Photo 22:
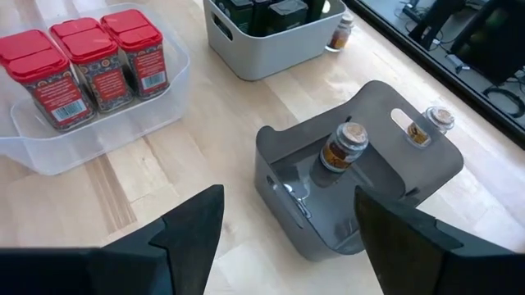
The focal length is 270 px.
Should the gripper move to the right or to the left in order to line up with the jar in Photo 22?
right
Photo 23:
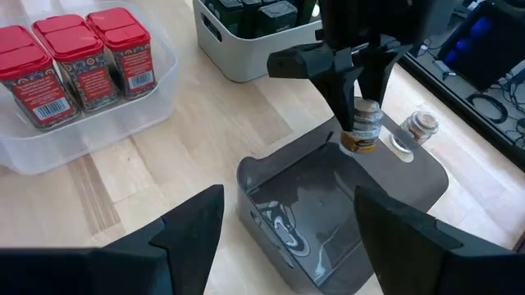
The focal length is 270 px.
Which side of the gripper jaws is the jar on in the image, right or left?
left
